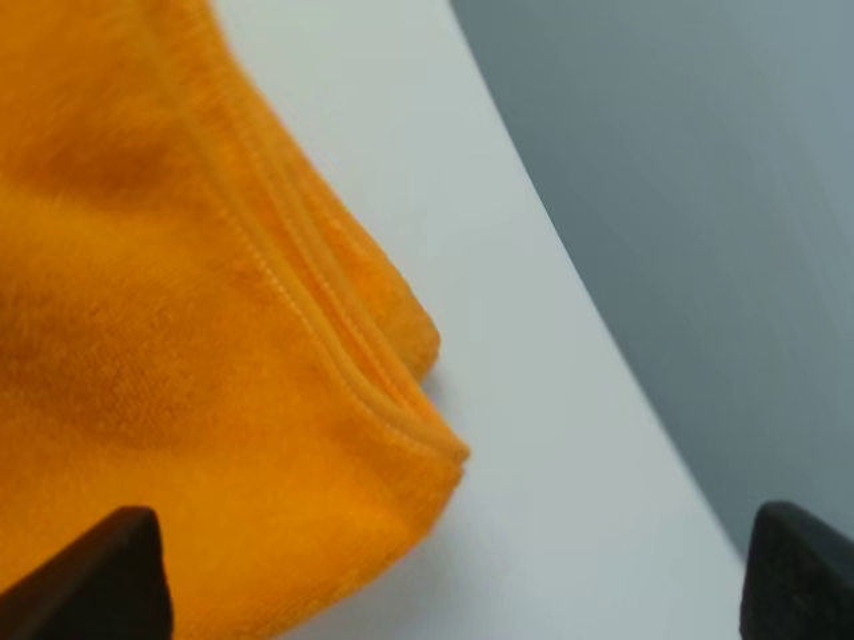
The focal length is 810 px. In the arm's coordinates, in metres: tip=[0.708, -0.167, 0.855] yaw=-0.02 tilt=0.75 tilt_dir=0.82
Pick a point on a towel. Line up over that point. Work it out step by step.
Towel: at (143, 263)
Going straight down, the gripper lands at: (205, 483)
Gap right in the picture ≈ -0.015 m
Gap up in the picture ≈ 0.057 m
Picture right, in the arm's axes = (cos(yaw), sin(yaw)) = (cos(-0.02), sin(-0.02)) = (1.000, -0.020)
Picture up, in the arm's axes = (-sin(yaw), cos(yaw)) = (0.020, 1.000)
Move = gap right · picture right + gap up · picture up = -0.015 · (1.000, -0.020) + 0.057 · (0.020, 1.000) = (-0.014, 0.057) m
New position = tip + move = (0.708, -0.167) + (-0.014, 0.057) = (0.694, -0.110) m
Length of the move = √((-0.014)² + 0.057²) = 0.059 m
Already lined up (within 0.02 m)? 0.059 ≥ 0.02, so no
